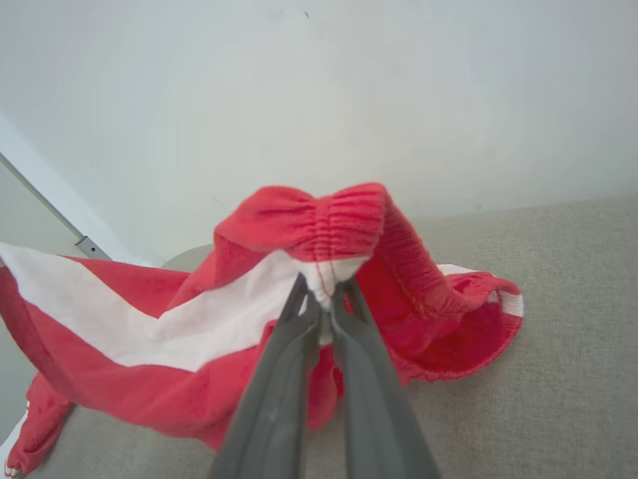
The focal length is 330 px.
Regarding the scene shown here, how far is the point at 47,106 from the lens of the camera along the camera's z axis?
2.394 feet

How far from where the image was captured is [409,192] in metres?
0.516

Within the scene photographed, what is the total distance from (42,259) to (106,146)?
0.679 meters

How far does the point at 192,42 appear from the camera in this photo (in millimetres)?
486

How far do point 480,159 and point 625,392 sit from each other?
34.0cm

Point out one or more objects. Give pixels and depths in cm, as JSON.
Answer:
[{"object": "cloth", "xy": [131, 332], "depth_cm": 17.3}]

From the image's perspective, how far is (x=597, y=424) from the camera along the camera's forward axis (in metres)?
0.153

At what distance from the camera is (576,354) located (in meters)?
0.180

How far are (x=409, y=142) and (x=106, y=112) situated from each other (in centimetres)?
61.1

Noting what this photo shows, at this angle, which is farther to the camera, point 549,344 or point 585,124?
point 585,124

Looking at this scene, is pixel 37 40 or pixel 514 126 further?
pixel 37 40

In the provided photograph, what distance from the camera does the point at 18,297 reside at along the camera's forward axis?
7.01 inches

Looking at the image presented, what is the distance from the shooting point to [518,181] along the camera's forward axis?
0.431 meters

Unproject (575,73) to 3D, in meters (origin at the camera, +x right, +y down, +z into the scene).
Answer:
(0.274, -0.177, 0.322)

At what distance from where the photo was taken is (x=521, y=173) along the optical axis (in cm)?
42.2

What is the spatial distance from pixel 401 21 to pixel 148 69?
1.403ft

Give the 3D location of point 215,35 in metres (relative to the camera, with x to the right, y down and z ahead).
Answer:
(-0.146, -0.289, 0.462)

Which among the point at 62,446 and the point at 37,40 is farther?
the point at 37,40
